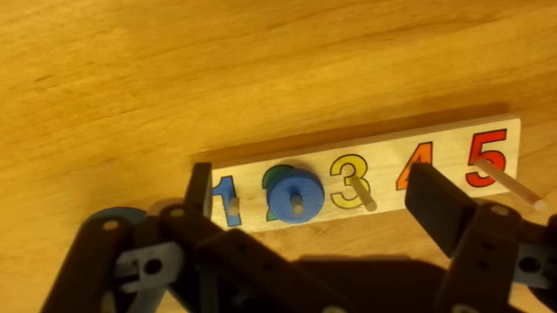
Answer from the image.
I'm wondering whether the blue disk is less wide than 6cm. Write 1 for yes and 0 for no.

1

What's the camera's distance to the blue disk?

~23.9cm

What's the camera depth reading for the pale wooden strip?

~23.9cm

